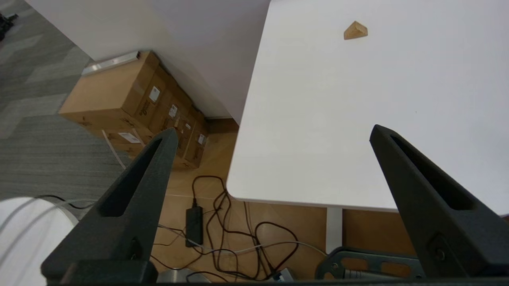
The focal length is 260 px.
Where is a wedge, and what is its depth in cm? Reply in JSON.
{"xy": [354, 31], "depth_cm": 53.4}
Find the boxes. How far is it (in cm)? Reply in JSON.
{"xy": [131, 103], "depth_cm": 100.5}
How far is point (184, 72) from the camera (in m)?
1.20
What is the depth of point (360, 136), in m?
0.43
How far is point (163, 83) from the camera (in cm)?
117.4
